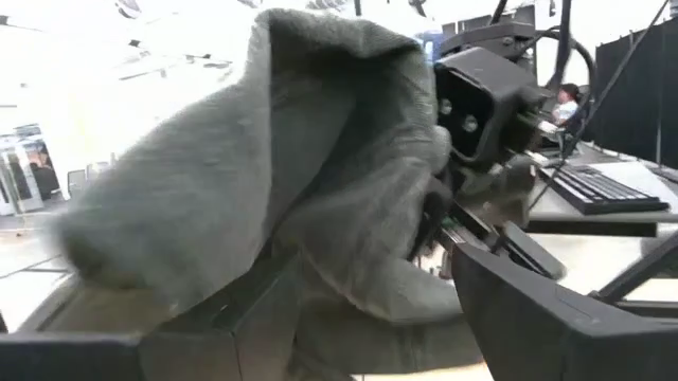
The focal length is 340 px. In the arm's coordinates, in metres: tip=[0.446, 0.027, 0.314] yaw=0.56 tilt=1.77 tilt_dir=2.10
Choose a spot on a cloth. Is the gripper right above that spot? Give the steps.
Cloth: pixel (298, 160)
Spot straight below the gripper: (373, 253)
Offset right in the picture ≈ -0.020 m
Offset up in the picture ≈ 0.003 m
Picture right, in the arm's axes = (cos(yaw), sin(yaw)) = (cos(0.56), sin(0.56)) = (0.847, 0.531)
Picture up, in the arm's axes = (-sin(yaw), cos(yaw)) = (-0.531, 0.847)
Move = offset right × picture right + offset up × picture up = -0.020 × (0.847, 0.531) + 0.003 × (-0.531, 0.847) = (-0.019, -0.008) m
New position = tip + move = (0.446, 0.027) + (-0.019, -0.008) = (0.427, 0.019) m
Distance to move = √((-0.019)² + (-0.008)²) = 0.021 m
Lined up (within 0.02 m)? 0.021 ≥ 0.02, so no
